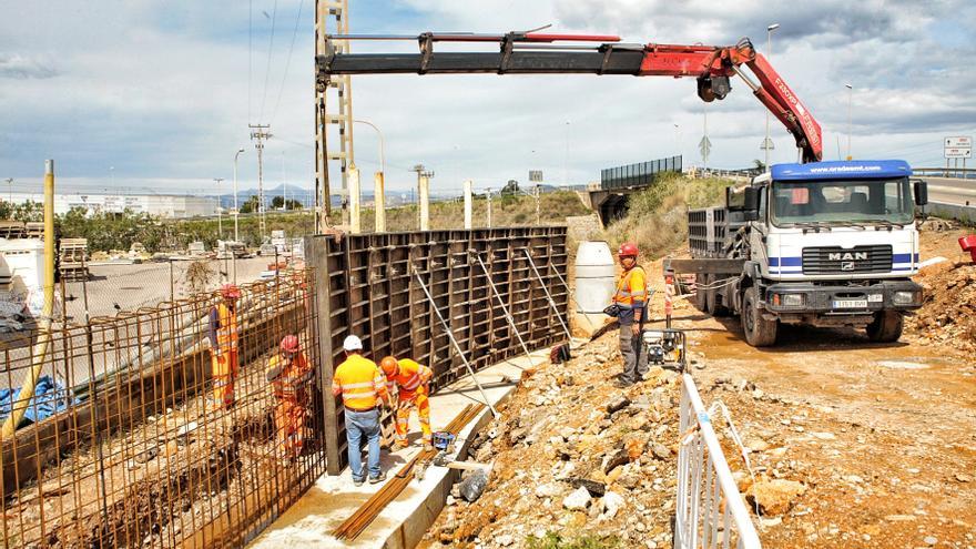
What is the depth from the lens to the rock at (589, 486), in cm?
638.3
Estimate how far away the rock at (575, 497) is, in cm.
636.7
